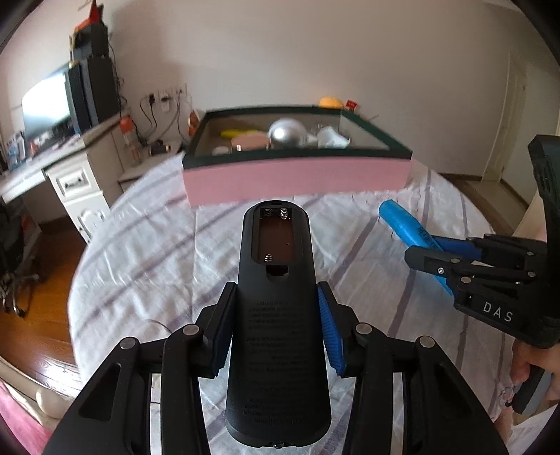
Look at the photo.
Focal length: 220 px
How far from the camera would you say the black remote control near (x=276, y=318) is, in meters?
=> 0.093 meters
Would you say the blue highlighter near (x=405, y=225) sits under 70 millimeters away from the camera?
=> No
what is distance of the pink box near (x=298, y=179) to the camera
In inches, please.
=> 9.2 inches
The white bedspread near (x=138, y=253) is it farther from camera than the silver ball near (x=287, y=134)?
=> No
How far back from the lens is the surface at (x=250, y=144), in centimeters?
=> 22.6 centimeters
